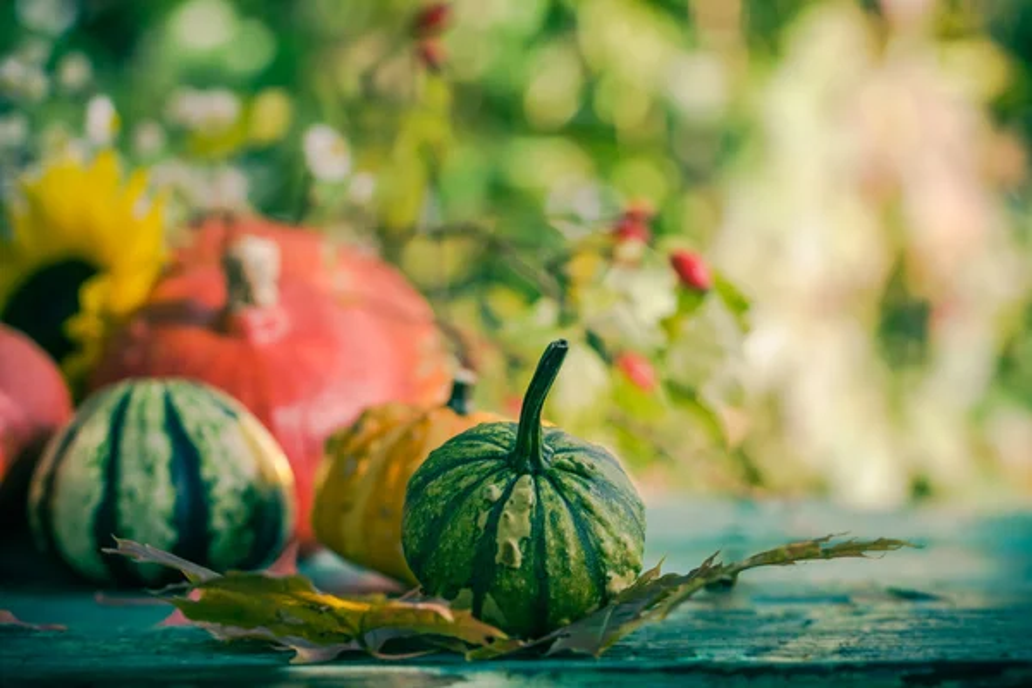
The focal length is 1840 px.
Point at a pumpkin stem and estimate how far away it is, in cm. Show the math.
Pixel: (534, 410)
Edge pixels: (522, 472), (556, 339)
Apparent size = sqrt((556 - 522)^2 + (472 - 339)^2) = 137 px
True size ≈ 4.5 cm
Depth = focal length * true size / apparent size = 1840 * 4.5 / 137 = 60.4 cm
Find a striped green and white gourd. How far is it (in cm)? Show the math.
Pixel: (523, 520)
Edge pixels: (406, 499), (644, 540)
Apparent size = sqrt((644 - 406)^2 + (540 - 499)^2) = 242 px
True size ≈ 7.9 cm
Depth = focal length * true size / apparent size = 1840 * 7.9 / 242 = 60.1 cm
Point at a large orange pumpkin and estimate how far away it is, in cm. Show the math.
Pixel: (267, 346)
Edge pixels: (150, 298), (439, 391)
Apparent size = sqrt((439 - 150)^2 + (391 - 298)^2) = 304 px
True size ≈ 13.8 cm
Depth = focal length * true size / apparent size = 1840 * 13.8 / 304 = 83.5 cm
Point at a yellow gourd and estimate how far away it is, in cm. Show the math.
Pixel: (382, 477)
Edge pixels: (332, 551), (461, 372)
Apparent size = sqrt((461 - 332)^2 + (551 - 372)^2) = 221 px
True size ≈ 8.6 cm
Depth = focal length * true size / apparent size = 1840 * 8.6 / 221 = 71.6 cm
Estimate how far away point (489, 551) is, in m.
0.594
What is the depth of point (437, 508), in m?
0.610
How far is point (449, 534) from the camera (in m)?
0.603
